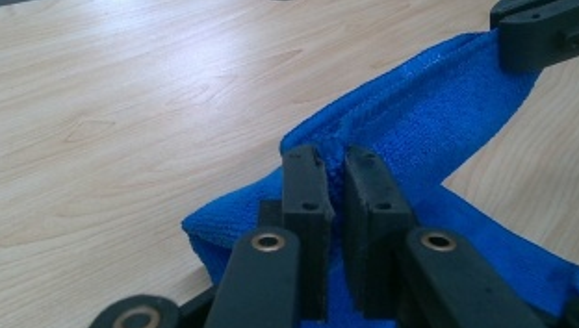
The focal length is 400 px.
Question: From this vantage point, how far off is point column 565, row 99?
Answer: 35.7 centimetres

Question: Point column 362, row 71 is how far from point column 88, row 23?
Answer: 23.7 centimetres

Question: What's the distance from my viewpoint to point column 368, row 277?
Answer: 6.8 centimetres

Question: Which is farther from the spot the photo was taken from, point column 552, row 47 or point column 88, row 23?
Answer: point column 88, row 23

